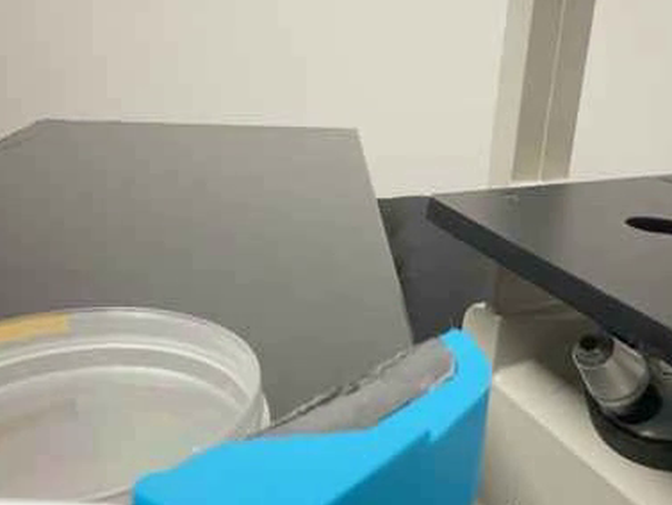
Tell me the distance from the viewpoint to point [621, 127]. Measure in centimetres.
101.0 cm.
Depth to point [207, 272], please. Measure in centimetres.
32.6 cm.
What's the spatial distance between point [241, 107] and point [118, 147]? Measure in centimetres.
49.9 cm.
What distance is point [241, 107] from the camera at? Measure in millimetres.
1027 mm.
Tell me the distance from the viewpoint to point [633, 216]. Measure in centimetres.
33.9 cm.
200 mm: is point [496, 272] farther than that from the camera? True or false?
True.
